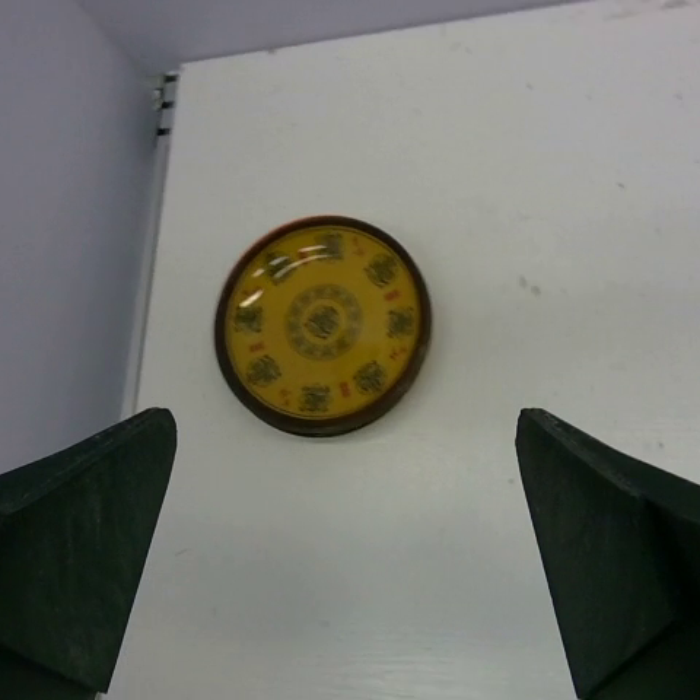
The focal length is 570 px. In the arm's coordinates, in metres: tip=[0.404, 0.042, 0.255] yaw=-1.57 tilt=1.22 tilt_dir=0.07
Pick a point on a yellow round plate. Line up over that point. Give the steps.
Yellow round plate: pixel (324, 306)
Going straight down, the gripper lands at: (437, 499)
Gap right in the picture ≈ -0.067 m
Gap up in the picture ≈ 0.129 m
Picture right, in the arm's axes = (cos(yaw), sin(yaw)) = (cos(-1.57), sin(-1.57)) = (0.001, -1.000)
Picture up, in the arm's axes = (-sin(yaw), cos(yaw)) = (1.000, 0.001)
Move = gap right × picture right + gap up × picture up = -0.067 × (0.001, -1.000) + 0.129 × (1.000, 0.001) = (0.129, 0.067) m
Target = tip + move = (0.404, 0.042) + (0.129, 0.067) = (0.533, 0.109) m
Length of the move = √(0.129² + 0.067²) = 0.145 m
Already lined up (within 0.02 m)? 0.145 ≥ 0.02, so no
